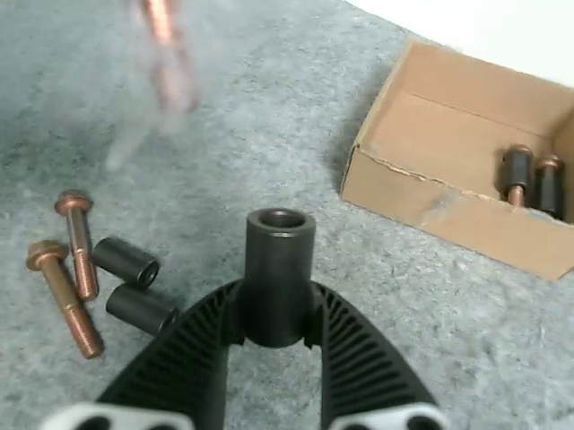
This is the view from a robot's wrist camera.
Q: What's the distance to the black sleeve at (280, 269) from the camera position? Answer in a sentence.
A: It's 3.8in away.
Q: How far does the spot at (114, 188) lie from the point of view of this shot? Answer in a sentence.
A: That's 10.7in.
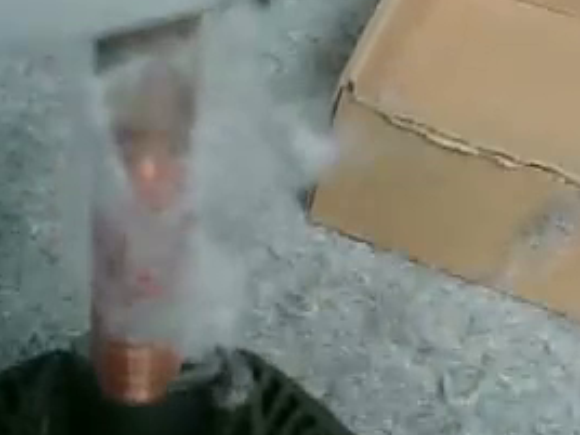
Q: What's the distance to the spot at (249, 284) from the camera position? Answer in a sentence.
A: It's 10.4in away.
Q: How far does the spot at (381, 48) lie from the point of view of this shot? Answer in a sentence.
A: That's 11.2in.
